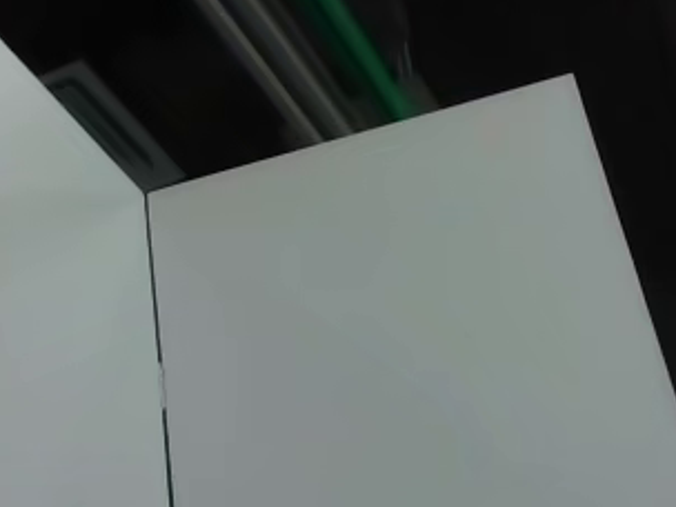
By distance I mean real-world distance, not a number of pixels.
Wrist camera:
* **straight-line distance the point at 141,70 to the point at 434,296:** 2116 mm
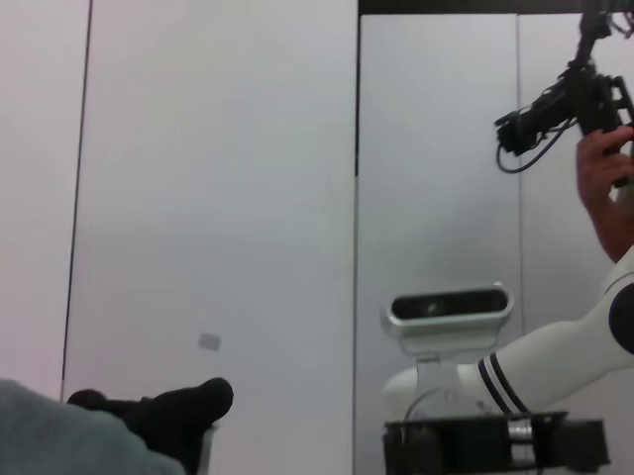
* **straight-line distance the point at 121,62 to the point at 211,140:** 173 mm
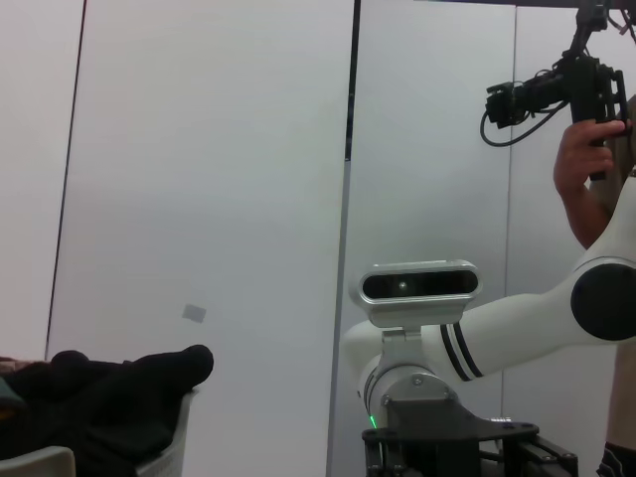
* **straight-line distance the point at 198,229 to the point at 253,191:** 100 mm
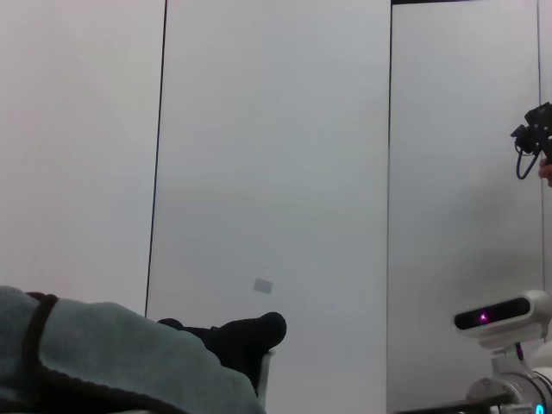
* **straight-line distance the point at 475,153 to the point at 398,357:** 597 mm
